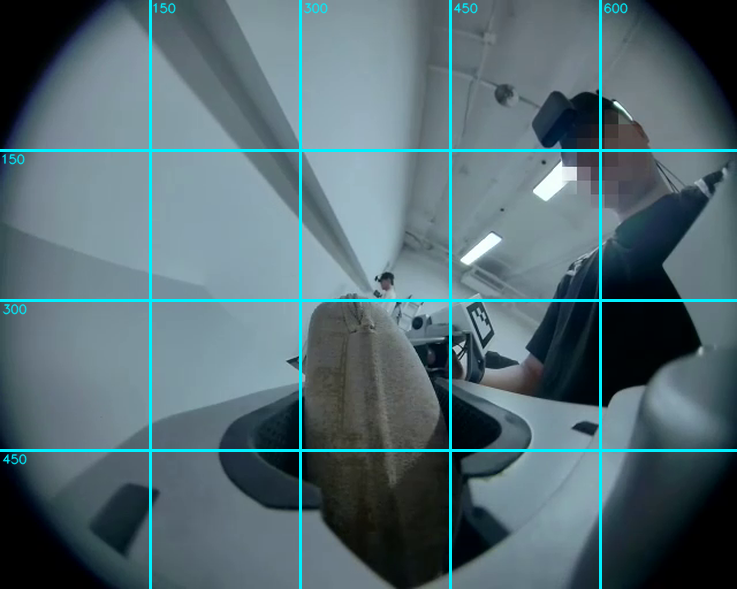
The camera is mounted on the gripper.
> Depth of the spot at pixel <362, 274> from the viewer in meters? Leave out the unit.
2.88
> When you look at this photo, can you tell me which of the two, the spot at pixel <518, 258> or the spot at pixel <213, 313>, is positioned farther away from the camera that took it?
spot at pixel <518, 258>
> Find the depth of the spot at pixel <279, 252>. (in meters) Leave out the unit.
1.07
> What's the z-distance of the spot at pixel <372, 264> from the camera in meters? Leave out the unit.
2.92
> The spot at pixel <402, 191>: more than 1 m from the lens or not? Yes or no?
Yes
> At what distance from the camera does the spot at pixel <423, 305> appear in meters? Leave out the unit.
4.84
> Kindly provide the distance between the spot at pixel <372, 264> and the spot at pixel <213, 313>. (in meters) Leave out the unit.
2.54
